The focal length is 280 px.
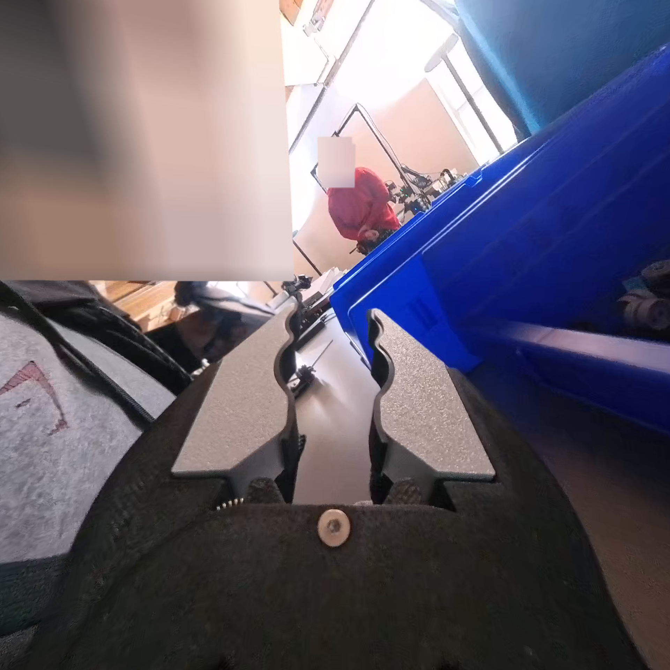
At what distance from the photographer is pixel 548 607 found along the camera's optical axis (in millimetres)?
42

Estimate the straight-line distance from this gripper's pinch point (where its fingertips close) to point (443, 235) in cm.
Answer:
9.5

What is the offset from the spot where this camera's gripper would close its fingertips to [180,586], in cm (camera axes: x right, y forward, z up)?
(-2.2, -11.0, -5.3)

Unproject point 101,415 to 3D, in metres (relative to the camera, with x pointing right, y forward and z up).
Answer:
(-0.173, 0.208, -0.059)

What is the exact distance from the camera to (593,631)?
4.3 centimetres

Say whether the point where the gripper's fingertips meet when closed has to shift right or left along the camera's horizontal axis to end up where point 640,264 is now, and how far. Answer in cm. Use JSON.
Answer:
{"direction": "right", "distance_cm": 20.5}

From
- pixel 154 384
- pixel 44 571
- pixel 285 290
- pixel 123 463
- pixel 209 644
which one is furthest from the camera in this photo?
pixel 285 290

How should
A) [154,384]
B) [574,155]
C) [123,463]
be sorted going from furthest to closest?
1. [154,384]
2. [574,155]
3. [123,463]

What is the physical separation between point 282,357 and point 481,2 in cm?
38.7

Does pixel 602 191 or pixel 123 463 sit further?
pixel 602 191

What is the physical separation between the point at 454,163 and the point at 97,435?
417.4 cm

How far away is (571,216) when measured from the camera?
0.605 ft

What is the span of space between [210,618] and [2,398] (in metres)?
0.202

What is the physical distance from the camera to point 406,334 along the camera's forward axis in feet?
0.368

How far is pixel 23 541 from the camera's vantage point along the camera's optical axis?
0.408 feet

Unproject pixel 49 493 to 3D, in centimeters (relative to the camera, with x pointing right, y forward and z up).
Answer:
(-14.7, 14.5, -8.2)

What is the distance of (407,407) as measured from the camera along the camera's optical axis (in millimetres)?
80

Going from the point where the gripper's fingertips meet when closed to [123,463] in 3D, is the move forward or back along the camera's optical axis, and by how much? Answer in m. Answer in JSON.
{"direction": "back", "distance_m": 0.089}

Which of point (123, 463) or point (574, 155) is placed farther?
point (574, 155)

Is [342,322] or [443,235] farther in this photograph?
[342,322]

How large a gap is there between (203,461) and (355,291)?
34.6 cm

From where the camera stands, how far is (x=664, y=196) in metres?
0.185

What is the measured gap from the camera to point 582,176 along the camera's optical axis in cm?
18.3

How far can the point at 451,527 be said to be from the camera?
0.167ft

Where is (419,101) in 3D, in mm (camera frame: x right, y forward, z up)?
(965, 3207, 2669)

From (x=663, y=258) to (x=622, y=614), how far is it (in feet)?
0.689

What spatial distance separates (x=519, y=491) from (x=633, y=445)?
100mm
